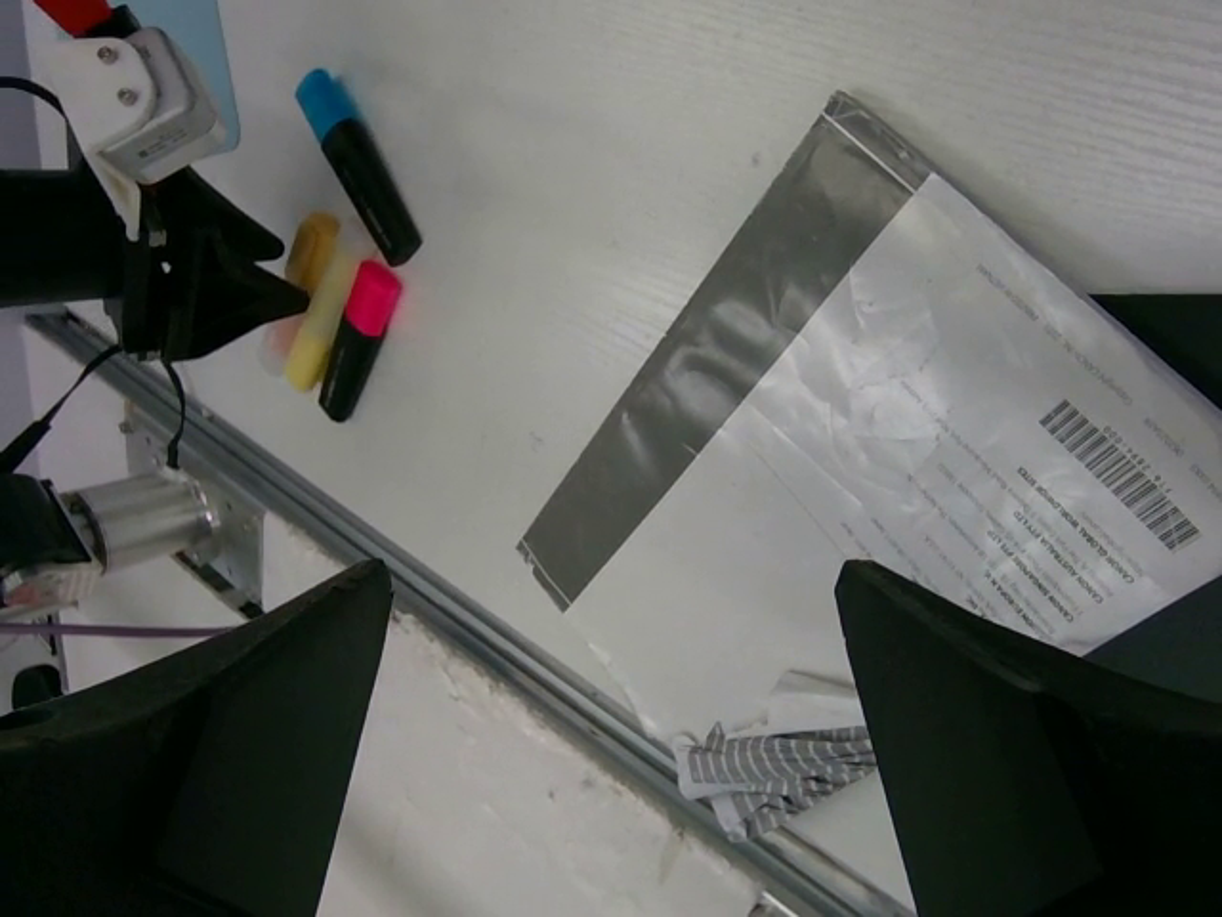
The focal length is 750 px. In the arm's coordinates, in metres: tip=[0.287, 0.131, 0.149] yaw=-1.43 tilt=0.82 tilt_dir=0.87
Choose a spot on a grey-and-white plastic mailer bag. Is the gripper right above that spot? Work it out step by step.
Grey-and-white plastic mailer bag: at (917, 440)
Where the gripper would land: (853, 438)
Error right in the picture ~ 0.023 m
Error up in the picture ~ 0.003 m
Picture right, in the arm's axes = (cos(yaw), sin(yaw)) = (cos(-1.43), sin(-1.43)) = (0.140, -0.990)
Picture up, in the arm's axes = (-sin(yaw), cos(yaw)) = (0.990, 0.140)
Move = error right * picture right + error up * picture up = 0.023 * (0.140, -0.990) + 0.003 * (0.990, 0.140) = (0.006, -0.022) m
Target = tip + move = (0.287, 0.131) + (0.006, -0.022) = (0.293, 0.109) m
Distance to move = sqrt(0.006**2 + (-0.022)**2) = 0.023 m
Lined up (within 0.02 m)? 0.023 >= 0.02, so no
